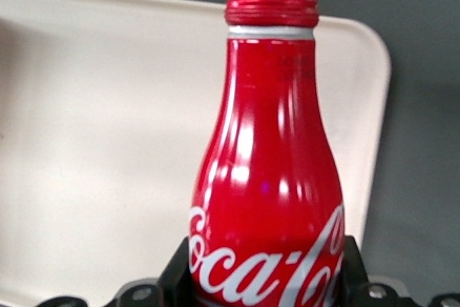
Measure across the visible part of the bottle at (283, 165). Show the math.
Physical span ≈ 4.2 cm
Endpoints: (201, 165), (334, 165)
Span in the image = 334 − 201 = 133 px
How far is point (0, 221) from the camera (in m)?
0.337
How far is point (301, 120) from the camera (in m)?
0.121
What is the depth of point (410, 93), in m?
0.283
